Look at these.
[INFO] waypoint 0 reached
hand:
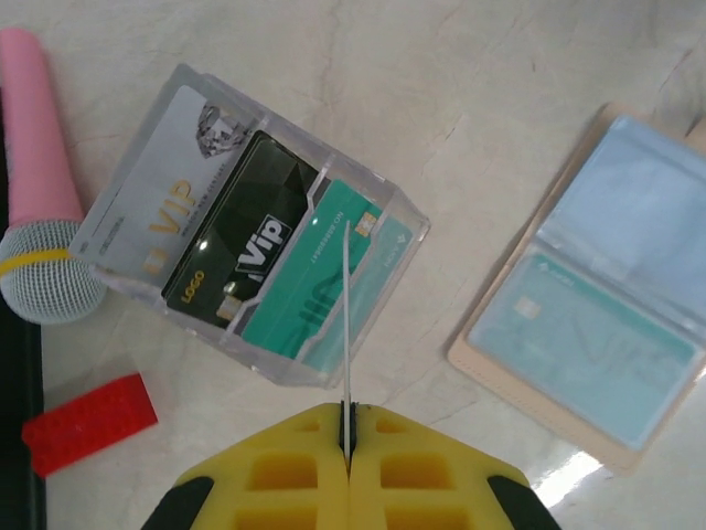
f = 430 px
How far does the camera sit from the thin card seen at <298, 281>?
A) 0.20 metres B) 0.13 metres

A

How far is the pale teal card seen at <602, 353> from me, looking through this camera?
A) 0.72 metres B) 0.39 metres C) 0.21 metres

C

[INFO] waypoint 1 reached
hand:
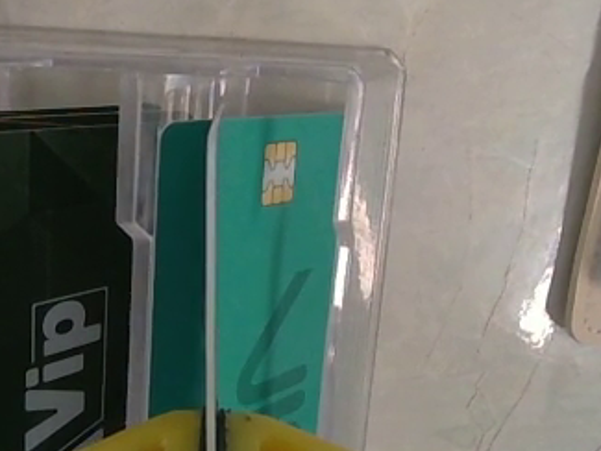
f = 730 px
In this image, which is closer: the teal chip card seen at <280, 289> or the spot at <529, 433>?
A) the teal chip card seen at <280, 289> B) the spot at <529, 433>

A

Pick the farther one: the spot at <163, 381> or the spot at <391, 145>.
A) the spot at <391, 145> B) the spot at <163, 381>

A

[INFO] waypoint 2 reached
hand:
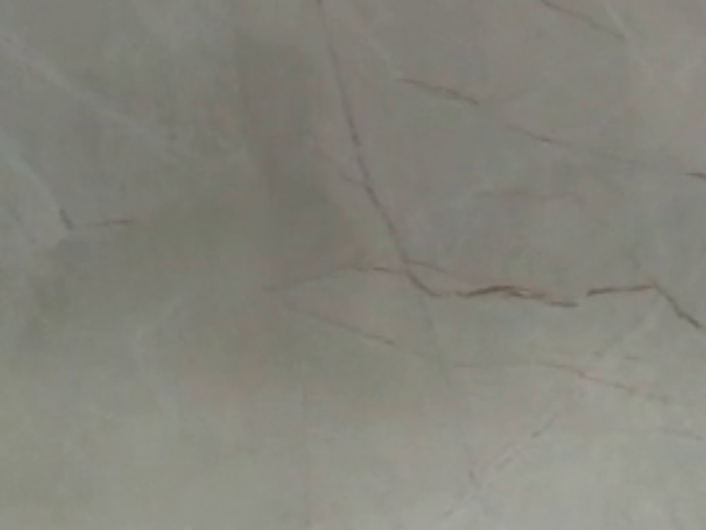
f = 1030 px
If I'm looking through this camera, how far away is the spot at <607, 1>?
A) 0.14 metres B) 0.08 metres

A

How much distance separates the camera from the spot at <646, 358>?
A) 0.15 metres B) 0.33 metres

A

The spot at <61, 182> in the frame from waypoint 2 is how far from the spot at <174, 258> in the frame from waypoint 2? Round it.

0.02 metres

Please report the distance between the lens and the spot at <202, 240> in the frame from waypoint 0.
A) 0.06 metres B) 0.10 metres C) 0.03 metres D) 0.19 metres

D

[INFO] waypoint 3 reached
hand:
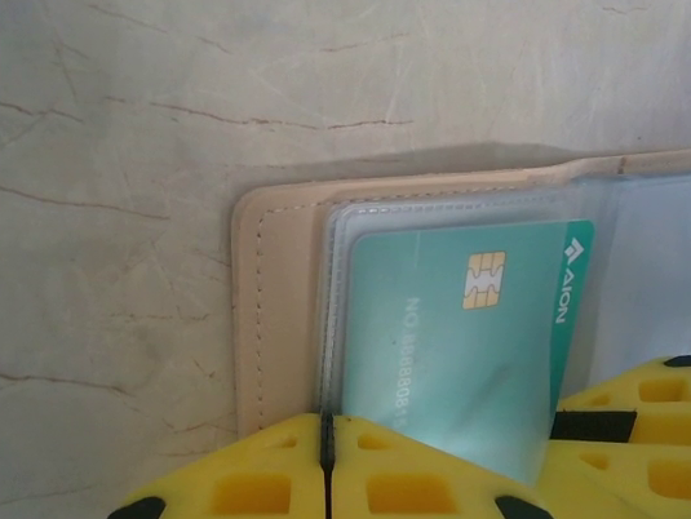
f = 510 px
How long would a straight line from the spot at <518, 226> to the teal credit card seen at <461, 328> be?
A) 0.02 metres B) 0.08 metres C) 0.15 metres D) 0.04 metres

A

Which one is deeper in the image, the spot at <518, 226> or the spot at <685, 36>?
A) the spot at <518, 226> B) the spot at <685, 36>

B

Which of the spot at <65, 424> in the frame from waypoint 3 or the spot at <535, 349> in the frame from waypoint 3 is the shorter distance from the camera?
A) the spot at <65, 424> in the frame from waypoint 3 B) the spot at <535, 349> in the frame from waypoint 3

A

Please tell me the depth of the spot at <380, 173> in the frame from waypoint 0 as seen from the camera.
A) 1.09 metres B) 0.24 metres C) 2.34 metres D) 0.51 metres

B

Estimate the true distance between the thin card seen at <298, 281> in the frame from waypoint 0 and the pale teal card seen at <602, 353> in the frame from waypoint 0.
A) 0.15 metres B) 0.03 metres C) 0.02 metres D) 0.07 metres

A

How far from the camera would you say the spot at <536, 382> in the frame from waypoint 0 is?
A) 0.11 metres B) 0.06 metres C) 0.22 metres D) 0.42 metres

C

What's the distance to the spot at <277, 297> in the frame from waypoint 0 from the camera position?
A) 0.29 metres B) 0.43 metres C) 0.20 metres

C

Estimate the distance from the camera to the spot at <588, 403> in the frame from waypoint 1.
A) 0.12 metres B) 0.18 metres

B

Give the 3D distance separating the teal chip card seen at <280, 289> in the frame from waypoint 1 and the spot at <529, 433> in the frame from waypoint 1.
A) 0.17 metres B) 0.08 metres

B

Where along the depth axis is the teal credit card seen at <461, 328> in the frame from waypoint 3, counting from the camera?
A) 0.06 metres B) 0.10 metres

B

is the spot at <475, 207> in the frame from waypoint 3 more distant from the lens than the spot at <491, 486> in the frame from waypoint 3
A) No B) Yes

B

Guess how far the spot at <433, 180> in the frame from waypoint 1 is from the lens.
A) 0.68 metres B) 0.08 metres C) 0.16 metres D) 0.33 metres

C

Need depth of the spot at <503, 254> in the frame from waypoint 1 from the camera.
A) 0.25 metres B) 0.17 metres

B

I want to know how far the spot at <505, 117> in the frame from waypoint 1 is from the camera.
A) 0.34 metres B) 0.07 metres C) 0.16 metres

C

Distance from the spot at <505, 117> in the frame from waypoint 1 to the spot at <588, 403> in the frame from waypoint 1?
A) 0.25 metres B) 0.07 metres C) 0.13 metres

B

